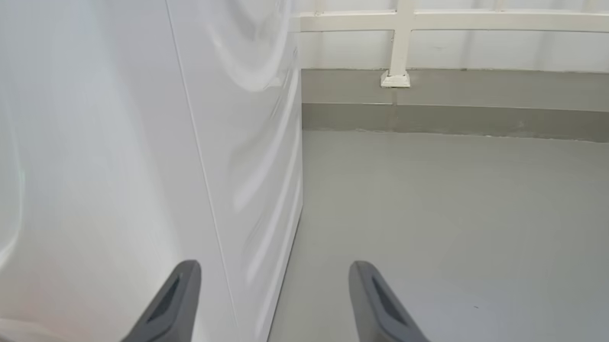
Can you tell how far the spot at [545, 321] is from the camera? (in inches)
19.6 inches

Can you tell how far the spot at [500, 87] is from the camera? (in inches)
38.3 inches

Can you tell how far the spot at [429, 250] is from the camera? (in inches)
24.1 inches

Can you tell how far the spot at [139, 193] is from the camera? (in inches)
7.2 inches

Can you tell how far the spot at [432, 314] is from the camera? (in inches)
20.0 inches

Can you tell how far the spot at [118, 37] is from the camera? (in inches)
5.7 inches

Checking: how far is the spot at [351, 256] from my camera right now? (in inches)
23.5 inches

